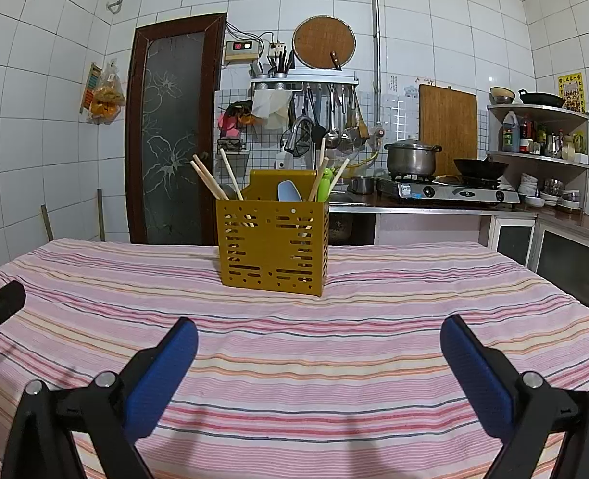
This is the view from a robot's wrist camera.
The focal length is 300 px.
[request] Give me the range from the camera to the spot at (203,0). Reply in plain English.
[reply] The spot at (203,0) has a depth from the camera of 138 centimeters.
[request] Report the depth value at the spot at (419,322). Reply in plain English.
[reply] The scene depth at the spot at (419,322) is 31 centimeters.
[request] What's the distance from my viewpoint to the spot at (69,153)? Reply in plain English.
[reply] Measured from the camera, the spot at (69,153) is 134 centimeters away.
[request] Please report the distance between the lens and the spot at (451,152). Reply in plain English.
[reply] Measured from the camera, the spot at (451,152) is 160 centimeters away.
